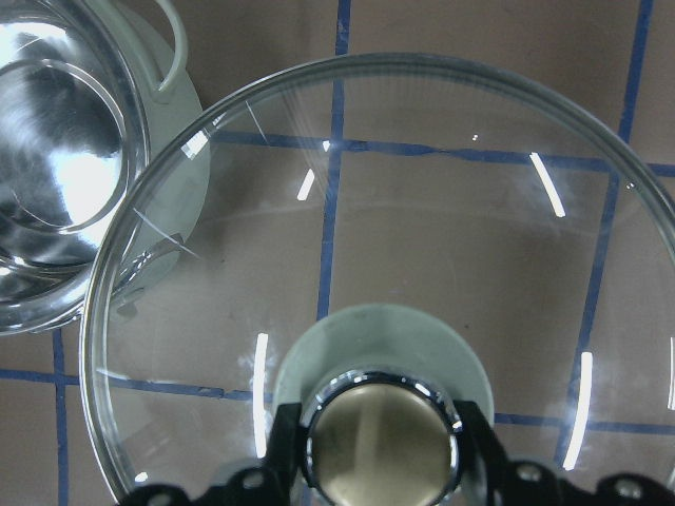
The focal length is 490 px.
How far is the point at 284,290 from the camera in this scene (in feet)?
1.413

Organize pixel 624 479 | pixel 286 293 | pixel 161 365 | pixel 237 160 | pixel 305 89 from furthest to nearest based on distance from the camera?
1. pixel 286 293
2. pixel 161 365
3. pixel 237 160
4. pixel 305 89
5. pixel 624 479

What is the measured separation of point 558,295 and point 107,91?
0.403 metres

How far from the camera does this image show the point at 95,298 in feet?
0.635

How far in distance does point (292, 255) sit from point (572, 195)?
0.790ft

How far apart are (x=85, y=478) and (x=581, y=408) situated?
18.93 inches

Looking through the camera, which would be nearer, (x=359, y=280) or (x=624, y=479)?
(x=624, y=479)

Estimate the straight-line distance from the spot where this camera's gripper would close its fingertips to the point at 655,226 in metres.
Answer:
0.129

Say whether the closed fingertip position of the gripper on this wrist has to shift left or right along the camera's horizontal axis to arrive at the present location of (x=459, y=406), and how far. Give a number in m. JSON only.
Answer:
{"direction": "right", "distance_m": 0.024}

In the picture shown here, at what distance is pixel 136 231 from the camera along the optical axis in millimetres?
199

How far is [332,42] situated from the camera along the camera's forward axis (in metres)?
0.394

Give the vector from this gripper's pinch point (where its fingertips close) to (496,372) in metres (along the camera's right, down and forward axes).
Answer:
(0.127, 0.051, 0.280)

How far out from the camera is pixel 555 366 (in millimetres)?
438

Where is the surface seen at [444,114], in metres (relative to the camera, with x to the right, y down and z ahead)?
(0.079, -0.106, 0.381)

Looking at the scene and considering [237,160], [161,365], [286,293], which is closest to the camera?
[237,160]

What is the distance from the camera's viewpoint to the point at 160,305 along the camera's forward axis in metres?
0.400

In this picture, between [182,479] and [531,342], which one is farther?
[531,342]

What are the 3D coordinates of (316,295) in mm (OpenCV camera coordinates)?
(-24, 41, 434)

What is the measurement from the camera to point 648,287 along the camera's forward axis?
1.378ft

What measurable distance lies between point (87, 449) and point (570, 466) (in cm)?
46.1

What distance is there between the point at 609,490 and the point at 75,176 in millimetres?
403

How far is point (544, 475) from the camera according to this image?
0.356 ft

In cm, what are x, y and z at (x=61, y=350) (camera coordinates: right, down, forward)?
(-26.5, 9.5, 45.7)

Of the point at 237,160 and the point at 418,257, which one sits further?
the point at 418,257

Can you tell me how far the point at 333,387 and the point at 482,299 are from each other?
31.7 cm

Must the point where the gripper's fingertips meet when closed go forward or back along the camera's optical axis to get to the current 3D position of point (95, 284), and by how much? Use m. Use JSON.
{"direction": "forward", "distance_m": 0.033}

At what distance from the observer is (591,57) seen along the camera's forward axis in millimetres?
388
